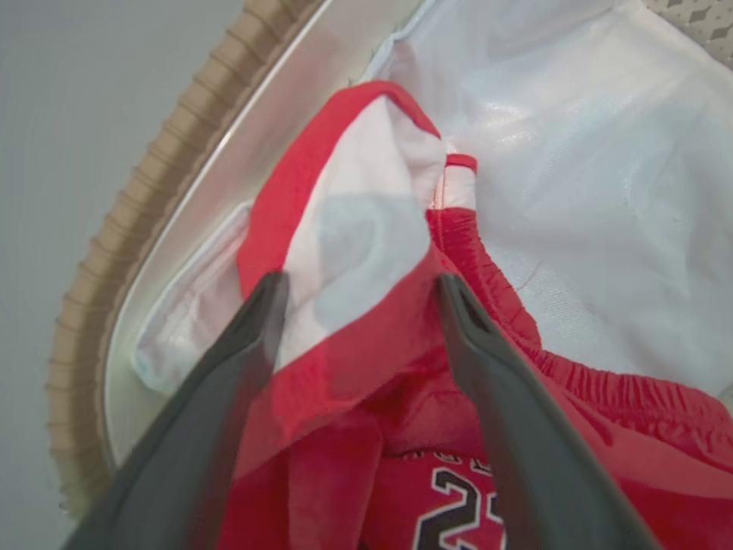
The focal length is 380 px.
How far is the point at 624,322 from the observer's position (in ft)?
0.63

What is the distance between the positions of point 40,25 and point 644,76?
15.16 inches

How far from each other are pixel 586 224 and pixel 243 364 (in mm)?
181

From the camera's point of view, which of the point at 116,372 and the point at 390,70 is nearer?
the point at 116,372

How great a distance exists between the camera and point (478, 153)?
0.19 m

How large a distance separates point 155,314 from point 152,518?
0.221 ft

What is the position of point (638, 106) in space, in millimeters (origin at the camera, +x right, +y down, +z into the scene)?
(132, -82, 178)

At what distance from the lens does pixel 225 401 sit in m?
0.07

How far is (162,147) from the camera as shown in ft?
0.29

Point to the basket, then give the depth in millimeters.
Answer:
[96, 268], 90 millimeters

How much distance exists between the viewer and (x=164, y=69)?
0.24 meters

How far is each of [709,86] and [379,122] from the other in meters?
0.18

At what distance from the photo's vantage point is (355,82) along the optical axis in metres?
0.13

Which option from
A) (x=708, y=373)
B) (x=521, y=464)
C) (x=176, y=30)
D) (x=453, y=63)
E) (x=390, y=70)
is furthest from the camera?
(x=176, y=30)

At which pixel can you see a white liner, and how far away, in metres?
(611, 190), 0.184 metres

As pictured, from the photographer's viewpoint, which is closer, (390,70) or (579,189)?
(390,70)

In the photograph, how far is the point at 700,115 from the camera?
172mm

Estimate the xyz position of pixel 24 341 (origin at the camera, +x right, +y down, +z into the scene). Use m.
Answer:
(-0.254, 0.050, 0.260)

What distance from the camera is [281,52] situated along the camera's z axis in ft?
0.32

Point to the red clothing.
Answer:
(353, 374)
